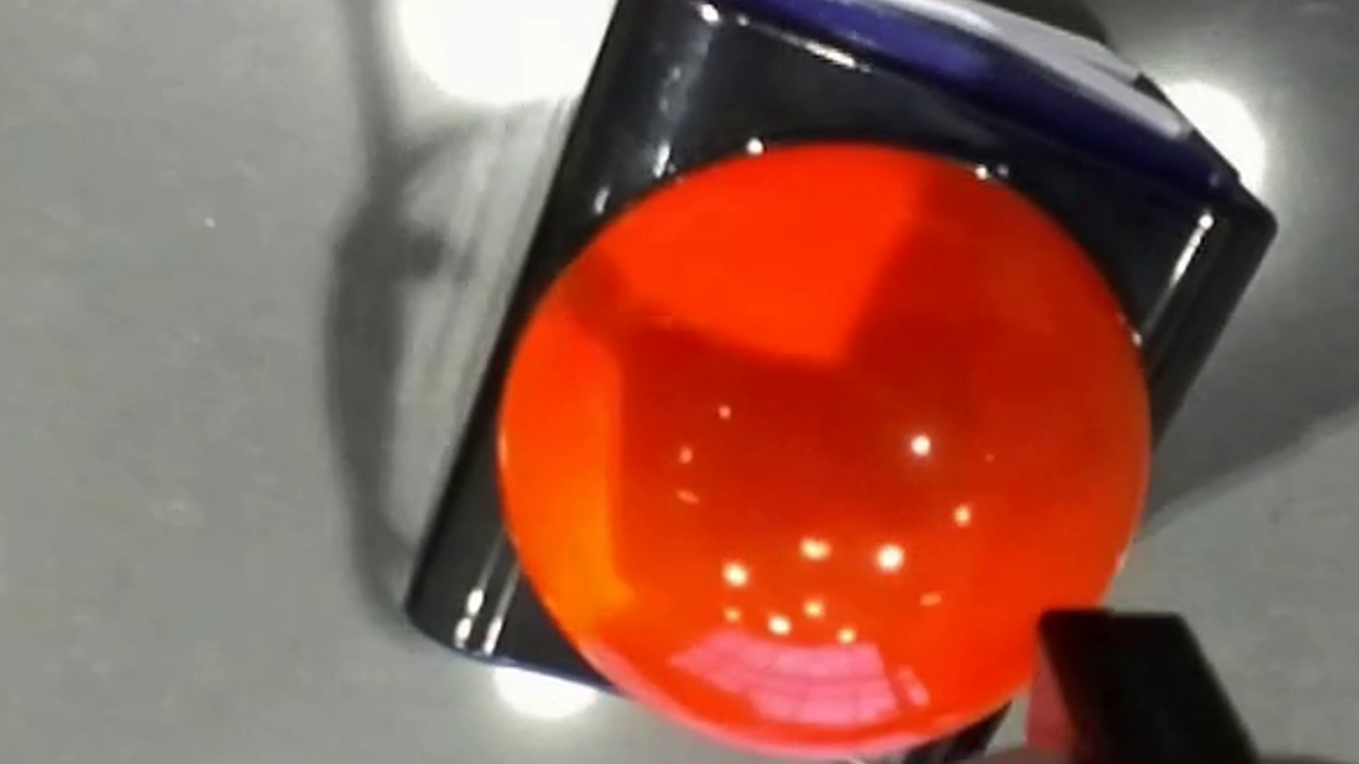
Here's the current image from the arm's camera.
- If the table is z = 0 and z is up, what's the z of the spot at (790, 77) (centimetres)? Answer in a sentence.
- Its height is 7.4 cm.
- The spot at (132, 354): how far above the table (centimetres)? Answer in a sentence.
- It's 0.0 cm up.
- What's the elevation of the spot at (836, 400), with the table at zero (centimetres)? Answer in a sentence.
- It's 12.0 cm up.
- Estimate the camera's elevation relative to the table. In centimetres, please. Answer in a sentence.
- The camera is at 29.8 cm.
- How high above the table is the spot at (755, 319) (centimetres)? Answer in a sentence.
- Its height is 11.4 cm.
